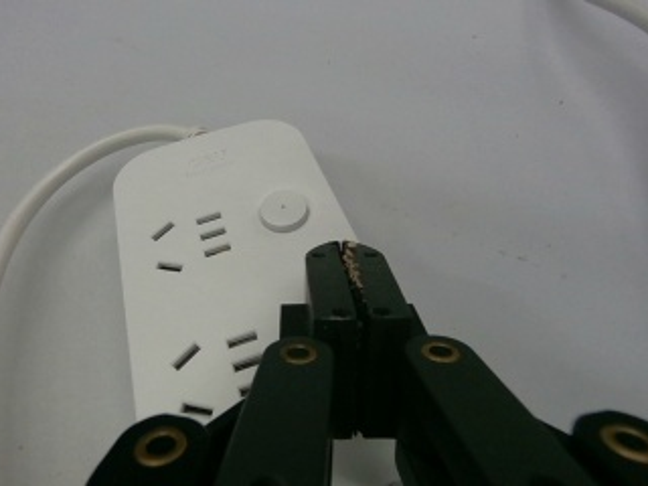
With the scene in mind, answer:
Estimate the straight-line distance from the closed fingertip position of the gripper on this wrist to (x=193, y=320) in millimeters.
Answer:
39

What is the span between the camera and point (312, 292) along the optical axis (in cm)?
8.3

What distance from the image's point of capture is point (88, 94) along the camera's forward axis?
0.723 ft

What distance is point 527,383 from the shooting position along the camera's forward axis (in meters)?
0.13

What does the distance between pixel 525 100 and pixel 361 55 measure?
0.08 metres

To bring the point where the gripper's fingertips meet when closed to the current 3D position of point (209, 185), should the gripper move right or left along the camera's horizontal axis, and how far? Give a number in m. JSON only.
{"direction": "left", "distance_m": 0.039}

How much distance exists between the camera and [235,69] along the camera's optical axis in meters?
0.23

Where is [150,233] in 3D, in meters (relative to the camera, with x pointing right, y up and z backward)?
(-0.052, 0.003, -0.129)

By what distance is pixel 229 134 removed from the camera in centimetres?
15.4

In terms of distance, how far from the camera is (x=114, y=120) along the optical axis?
20.7 cm

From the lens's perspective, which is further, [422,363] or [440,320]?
[440,320]

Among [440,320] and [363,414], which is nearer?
[363,414]

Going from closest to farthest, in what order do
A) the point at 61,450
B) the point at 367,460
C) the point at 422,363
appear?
the point at 422,363, the point at 367,460, the point at 61,450

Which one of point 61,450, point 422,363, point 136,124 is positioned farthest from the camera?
point 136,124

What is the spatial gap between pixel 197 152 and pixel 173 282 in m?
0.05

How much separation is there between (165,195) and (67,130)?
0.347 feet

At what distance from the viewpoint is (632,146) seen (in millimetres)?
189

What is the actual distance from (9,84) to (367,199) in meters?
0.21

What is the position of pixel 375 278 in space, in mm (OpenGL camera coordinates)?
(10, -7, -87)

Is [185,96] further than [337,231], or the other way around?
[185,96]

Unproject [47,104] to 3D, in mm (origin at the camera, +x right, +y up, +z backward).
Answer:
(-142, 71, -217)

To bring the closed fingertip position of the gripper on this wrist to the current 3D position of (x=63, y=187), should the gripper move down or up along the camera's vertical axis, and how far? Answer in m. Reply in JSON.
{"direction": "up", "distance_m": 0.030}

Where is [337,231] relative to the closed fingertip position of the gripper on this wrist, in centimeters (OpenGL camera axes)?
(0.1, 1.0, -1.6)

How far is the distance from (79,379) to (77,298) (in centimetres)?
3.1

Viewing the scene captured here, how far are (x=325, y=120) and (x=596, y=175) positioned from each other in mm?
114

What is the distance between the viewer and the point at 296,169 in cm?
14.3

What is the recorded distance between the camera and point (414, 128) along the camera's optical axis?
0.20 meters
